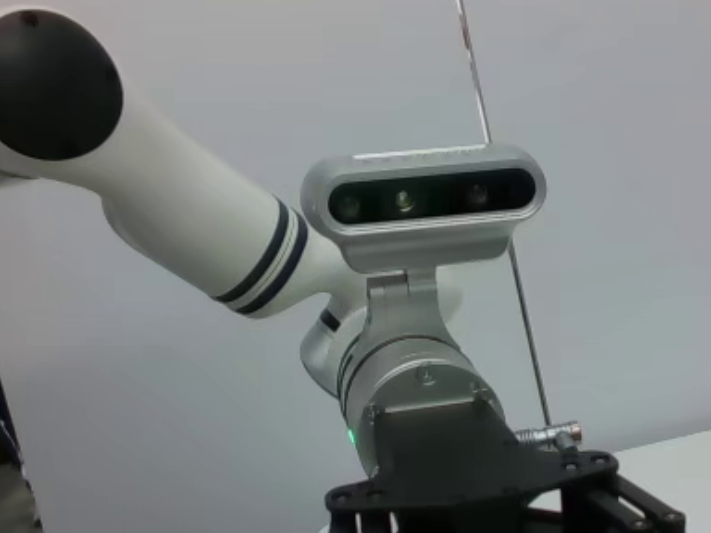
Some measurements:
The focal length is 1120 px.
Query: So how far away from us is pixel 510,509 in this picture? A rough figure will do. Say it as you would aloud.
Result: Three hundred seventy-eight millimetres
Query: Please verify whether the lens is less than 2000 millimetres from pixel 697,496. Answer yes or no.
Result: Yes
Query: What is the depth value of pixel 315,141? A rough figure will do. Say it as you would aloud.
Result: Eight hundred fifty-six millimetres
